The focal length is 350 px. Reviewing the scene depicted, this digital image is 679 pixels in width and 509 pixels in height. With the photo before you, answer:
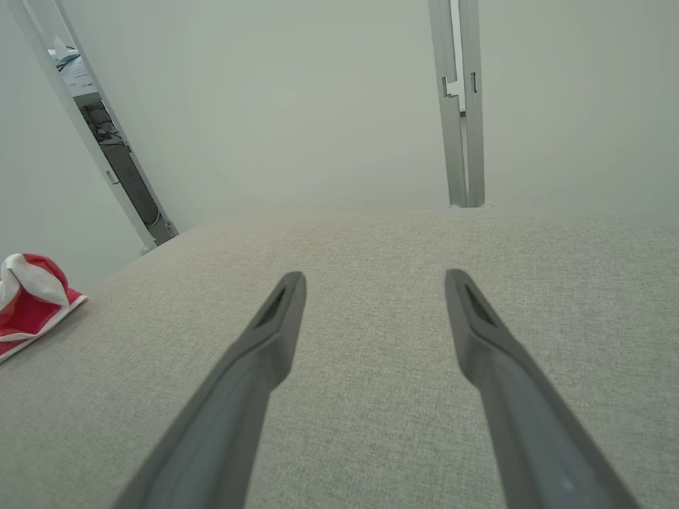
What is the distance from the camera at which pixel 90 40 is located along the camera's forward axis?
3.255ft

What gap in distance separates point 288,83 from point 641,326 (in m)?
0.798

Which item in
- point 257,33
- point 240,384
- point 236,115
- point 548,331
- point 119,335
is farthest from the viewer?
point 236,115

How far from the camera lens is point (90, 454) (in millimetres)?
277

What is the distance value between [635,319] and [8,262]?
585 millimetres

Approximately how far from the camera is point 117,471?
0.258 meters

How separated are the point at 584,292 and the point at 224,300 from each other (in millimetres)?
345

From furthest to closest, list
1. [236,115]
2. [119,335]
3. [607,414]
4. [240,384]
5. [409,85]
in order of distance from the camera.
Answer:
[236,115] > [409,85] > [119,335] > [607,414] > [240,384]

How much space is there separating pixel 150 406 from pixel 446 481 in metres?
0.241

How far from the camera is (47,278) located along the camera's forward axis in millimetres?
425

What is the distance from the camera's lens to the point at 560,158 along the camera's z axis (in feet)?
2.082

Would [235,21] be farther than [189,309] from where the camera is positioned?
Yes

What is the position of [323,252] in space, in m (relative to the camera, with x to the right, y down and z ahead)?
(-0.019, -0.003, 0.431)

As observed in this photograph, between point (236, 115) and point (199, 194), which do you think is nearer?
point (236, 115)

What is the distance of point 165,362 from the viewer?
33.5 cm

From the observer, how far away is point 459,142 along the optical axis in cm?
70.6

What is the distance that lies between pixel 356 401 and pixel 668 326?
0.708ft

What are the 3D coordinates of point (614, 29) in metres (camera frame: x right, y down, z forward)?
(0.430, -0.354, 0.502)

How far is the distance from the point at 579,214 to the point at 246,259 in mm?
403

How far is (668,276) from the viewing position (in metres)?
0.253

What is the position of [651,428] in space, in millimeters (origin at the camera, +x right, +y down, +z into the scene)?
(165, 92, 169)

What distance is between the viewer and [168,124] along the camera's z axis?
1036 mm

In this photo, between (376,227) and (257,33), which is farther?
(257,33)
